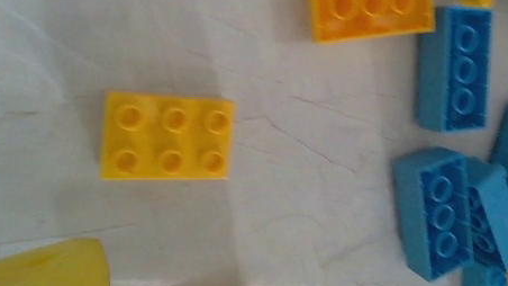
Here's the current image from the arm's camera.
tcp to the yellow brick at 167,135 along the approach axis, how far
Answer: 7.5 cm.
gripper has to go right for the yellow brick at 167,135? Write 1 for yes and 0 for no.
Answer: 0
